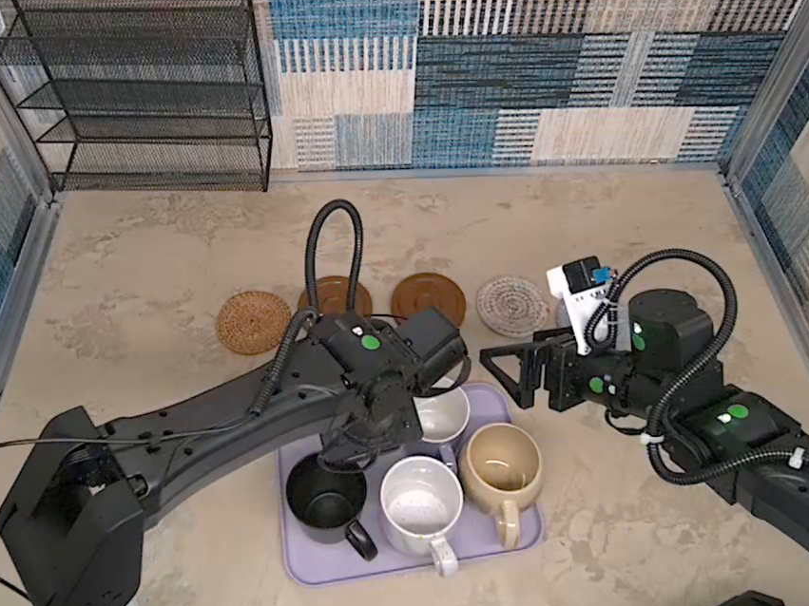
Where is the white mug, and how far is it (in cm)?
(421, 498), 86.6 cm
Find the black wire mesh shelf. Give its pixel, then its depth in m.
(113, 78), 1.111 m
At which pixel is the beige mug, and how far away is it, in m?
(501, 463), 0.893 m
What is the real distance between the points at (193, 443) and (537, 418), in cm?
58.4
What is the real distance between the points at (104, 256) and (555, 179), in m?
0.749
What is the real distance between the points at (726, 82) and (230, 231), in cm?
82.3
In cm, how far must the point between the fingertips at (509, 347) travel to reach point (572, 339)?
10.2
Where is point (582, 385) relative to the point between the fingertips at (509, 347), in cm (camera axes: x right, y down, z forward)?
5.2, 2.3, -9.6
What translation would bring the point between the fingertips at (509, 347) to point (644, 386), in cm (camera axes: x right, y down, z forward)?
9.5, 1.5, -14.1
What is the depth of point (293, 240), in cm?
112.7
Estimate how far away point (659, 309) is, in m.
0.629
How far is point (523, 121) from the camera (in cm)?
119.5
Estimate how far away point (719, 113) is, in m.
1.185
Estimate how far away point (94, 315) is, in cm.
105.2
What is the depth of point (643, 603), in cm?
80.7
